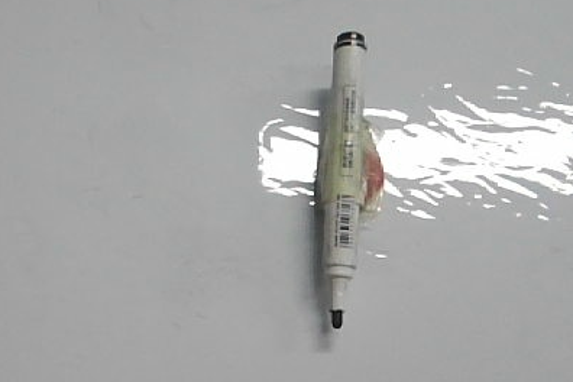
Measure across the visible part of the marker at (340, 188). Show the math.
Actual size ≈ 13.5 cm
Edges: (331, 320), (351, 32)
Size in the image = √((351 - 331)² + (320 - 32)²) = 289 px
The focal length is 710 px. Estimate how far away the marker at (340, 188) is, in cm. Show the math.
Depth = focal length · actual size / size in the image = 710 · 13.5 / 289 = 33.2 cm
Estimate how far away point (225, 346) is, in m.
0.314
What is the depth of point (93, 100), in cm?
36.1
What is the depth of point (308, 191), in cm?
33.9
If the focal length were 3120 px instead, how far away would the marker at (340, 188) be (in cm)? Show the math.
Depth = focal length · actual size / size in the image = 3120 · 13.5 / 289 = 145.7 cm
